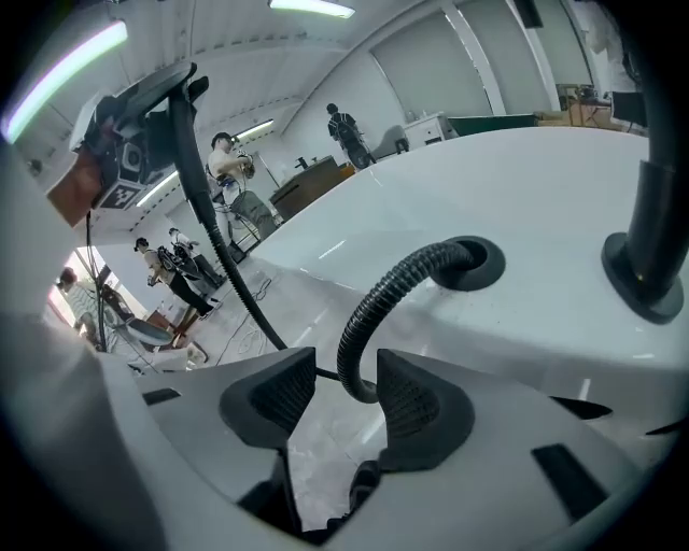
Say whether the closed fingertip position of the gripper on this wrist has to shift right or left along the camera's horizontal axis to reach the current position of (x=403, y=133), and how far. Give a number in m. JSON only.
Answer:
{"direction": "right", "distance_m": 0.538}

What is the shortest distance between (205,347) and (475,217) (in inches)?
103.78

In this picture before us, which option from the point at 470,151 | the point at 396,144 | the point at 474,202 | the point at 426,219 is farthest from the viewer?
the point at 396,144

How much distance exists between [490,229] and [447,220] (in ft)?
0.613

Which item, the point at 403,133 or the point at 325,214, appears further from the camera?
the point at 403,133

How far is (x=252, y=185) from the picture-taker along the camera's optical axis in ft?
15.518

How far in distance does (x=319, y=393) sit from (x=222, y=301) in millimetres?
2677

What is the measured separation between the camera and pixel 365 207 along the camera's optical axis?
0.719 meters

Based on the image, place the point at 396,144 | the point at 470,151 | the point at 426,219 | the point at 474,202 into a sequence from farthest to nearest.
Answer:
the point at 396,144
the point at 426,219
the point at 474,202
the point at 470,151

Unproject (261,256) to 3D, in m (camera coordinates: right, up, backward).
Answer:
(-0.278, 0.041, -0.499)

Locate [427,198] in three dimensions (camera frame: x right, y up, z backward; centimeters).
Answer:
(36.6, 31.5, -64.8)

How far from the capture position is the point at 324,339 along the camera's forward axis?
2.752ft

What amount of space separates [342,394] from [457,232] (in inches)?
33.24

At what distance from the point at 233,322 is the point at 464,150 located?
2278 mm

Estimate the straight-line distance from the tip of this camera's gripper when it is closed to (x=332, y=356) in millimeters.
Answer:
724

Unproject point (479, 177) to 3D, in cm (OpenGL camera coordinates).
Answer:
(49.0, 33.8, -44.9)

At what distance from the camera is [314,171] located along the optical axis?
126.8cm

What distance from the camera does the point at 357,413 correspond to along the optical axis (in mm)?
481

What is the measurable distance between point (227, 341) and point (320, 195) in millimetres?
1648

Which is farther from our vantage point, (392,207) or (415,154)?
(392,207)

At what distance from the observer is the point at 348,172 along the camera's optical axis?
160.06 inches

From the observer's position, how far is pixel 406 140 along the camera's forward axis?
1.182 meters

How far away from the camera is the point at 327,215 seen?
632 mm

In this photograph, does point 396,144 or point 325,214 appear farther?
point 396,144

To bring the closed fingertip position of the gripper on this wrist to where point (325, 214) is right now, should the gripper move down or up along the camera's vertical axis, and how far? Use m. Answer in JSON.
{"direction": "up", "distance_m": 0.271}

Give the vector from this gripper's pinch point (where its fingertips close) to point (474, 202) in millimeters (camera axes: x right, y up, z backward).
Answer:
(510, 313, -409)

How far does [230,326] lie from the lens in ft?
4.956
